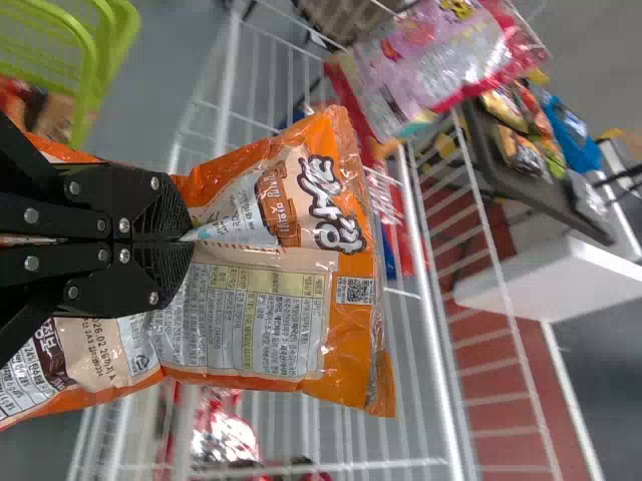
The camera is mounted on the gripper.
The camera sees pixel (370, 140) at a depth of 0.490 metres.
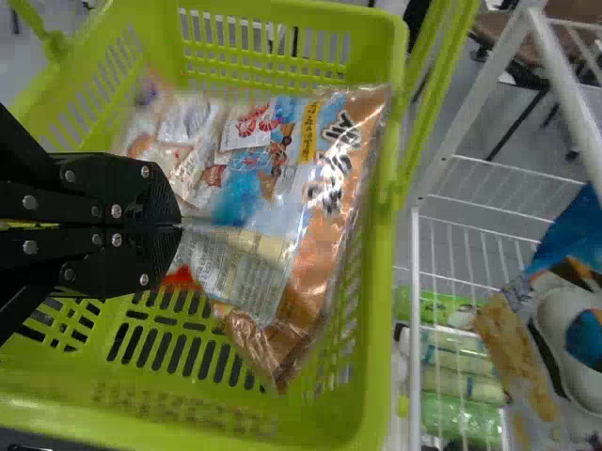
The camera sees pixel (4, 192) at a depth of 0.089 metres.
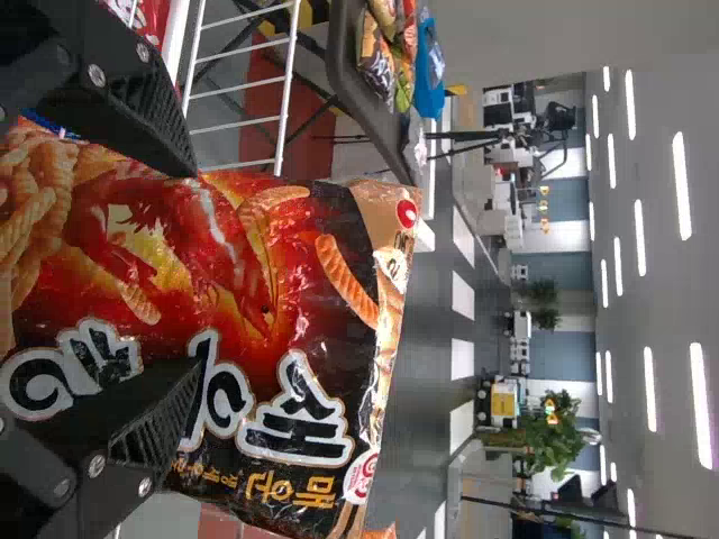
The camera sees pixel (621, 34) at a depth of 1.818 metres.
